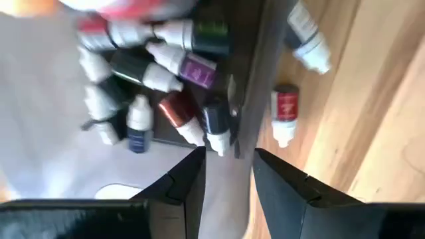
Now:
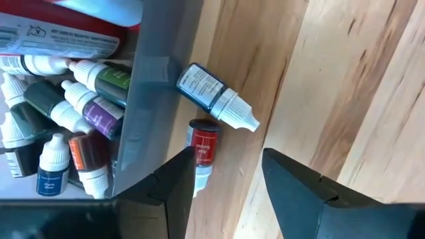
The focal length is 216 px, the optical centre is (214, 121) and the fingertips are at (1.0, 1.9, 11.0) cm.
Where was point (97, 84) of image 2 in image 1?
[194, 39]
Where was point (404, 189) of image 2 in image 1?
out of view
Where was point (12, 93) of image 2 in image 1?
[96, 67]
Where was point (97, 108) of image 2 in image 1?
[193, 63]
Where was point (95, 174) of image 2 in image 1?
[189, 125]
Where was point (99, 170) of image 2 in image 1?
[190, 122]
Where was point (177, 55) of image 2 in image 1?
out of view
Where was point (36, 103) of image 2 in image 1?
[126, 73]
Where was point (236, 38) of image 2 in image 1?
out of view
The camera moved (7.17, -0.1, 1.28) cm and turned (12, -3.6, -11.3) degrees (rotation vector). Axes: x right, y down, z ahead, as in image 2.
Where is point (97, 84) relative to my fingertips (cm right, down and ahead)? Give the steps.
Same point in image 1: (194, 39)
Lens distortion: small
Corrected for the turn = (194, 39) rotated by (-12, 3.6, 11.3) degrees = (220, 87)
Shift in x = 220 − 97 = 123 px
Pixels from centre = 220 − 214 = 6 px
Depth = (focal length × move right − pixels from centre × move ahead) ÷ shift = (216 × 7.17 − 6 × 1.28) ÷ 123 = (1548.72 − 7.68) ÷ 123 = 1541.04 ÷ 123 = 12.5 cm
Right of the camera = (x − centre x) × depth ÷ focal length = (97 − 214) × 12.5 ÷ 216 = -6.8 cm
Down from the camera = (y − centre y) × depth ÷ focal length = (84 − 121) × 12.5 ÷ 216 = -2.1 cm
From the fingertips = (right, down, depth) − fingertips = (-6.8, -2.1, 12.5) − (1.0, 1.9, 11.0) = (-7.8, -4.0, 1.5) cm
Between the fingers? no
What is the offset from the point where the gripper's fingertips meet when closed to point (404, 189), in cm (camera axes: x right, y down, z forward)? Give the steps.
Same point in image 1: out of view, so can't triangulate
Depth by eye ≈ 11.2 cm
Right of the camera ≈ 10.0 cm
Down from the camera ≈ 3.6 cm
From the fingertips = (right, down, depth) − fingertips = (10.0, 3.6, 11.2) − (1.0, 1.9, 11.0) = (9.0, 1.7, 0.2) cm
Between the fingers? no
